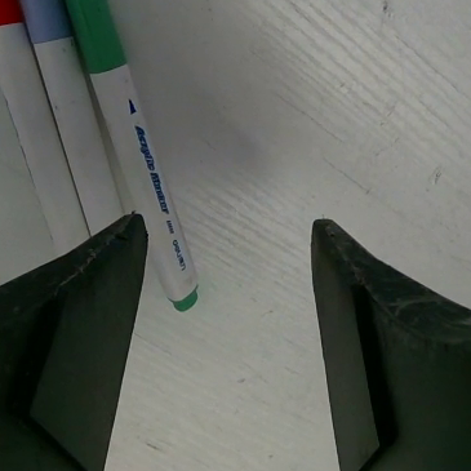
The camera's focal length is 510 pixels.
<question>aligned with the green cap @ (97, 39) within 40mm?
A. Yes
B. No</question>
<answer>B</answer>
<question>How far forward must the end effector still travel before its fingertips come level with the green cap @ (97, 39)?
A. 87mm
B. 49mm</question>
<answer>B</answer>
